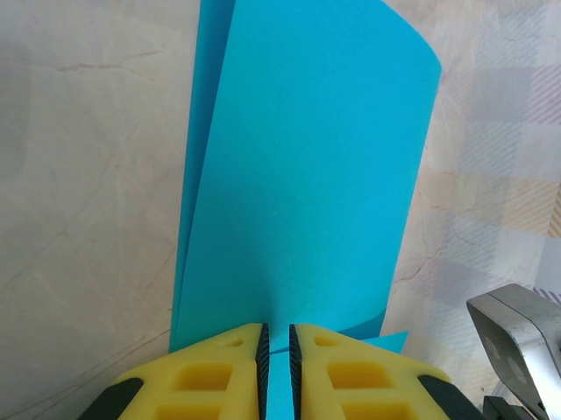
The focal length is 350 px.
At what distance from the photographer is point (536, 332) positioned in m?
0.12

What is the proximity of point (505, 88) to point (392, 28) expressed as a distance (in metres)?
0.14

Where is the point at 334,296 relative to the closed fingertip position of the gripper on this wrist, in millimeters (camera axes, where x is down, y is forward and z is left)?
(-6, 24, -19)

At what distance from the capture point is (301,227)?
0.321ft

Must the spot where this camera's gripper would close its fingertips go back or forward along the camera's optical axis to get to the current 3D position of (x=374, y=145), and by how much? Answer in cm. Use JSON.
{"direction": "forward", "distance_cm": 2.3}

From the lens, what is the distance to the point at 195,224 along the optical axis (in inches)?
2.90

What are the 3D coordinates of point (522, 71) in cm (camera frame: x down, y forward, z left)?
(-9.4, 22.7, -16.5)

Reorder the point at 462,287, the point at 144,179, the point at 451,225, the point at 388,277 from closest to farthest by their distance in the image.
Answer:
the point at 144,179 < the point at 388,277 < the point at 451,225 < the point at 462,287

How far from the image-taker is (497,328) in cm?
13.3

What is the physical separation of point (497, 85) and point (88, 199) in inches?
8.78

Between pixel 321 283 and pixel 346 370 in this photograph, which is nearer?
pixel 346 370

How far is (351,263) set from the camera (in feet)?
0.40

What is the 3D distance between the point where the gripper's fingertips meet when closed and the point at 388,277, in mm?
69

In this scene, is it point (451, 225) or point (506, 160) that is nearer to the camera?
point (451, 225)

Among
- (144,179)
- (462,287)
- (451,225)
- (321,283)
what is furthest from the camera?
(462,287)

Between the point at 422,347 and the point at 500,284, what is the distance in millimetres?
183

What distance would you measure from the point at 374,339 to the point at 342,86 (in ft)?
0.35

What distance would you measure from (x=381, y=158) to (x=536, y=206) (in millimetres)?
360

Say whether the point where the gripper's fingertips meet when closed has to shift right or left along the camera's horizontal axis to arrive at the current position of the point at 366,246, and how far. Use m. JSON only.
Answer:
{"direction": "right", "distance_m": 0.032}

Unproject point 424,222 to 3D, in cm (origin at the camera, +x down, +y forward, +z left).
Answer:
(0.5, 16.2, -7.0)

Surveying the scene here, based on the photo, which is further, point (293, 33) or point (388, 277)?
point (388, 277)

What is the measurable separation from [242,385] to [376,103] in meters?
0.09

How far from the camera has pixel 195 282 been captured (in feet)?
0.25

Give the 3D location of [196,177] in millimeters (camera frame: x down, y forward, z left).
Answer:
(-7, 71, 16)

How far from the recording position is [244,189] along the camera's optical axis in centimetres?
8.1

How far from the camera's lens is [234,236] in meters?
0.08

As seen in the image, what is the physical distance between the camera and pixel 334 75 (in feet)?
0.31
